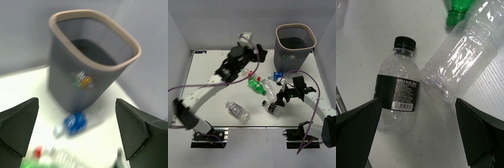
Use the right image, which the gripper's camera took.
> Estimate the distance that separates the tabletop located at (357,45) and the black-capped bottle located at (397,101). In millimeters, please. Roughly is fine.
148
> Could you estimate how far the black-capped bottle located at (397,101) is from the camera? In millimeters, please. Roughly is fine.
175
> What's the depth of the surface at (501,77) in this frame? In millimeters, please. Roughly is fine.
193
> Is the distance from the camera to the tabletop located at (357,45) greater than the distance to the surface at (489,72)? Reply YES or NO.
YES.
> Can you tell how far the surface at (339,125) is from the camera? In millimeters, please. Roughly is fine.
78
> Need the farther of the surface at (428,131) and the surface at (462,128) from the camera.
surface at (428,131)
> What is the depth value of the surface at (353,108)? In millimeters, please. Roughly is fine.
258
